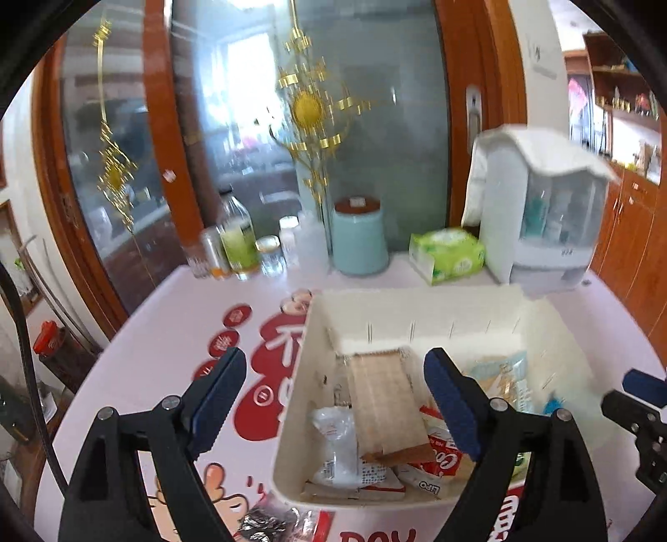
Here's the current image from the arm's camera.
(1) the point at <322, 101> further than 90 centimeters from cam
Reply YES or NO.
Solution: NO
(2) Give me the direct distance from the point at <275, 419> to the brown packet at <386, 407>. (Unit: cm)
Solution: 13.6
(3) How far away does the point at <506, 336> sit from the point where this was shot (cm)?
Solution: 30.6
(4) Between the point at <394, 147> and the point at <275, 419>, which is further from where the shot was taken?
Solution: point at <394, 147>
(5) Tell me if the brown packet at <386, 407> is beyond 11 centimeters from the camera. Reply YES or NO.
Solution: YES
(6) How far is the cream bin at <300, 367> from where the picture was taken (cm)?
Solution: 22.5
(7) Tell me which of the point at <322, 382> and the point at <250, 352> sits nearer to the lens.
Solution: point at <322, 382>
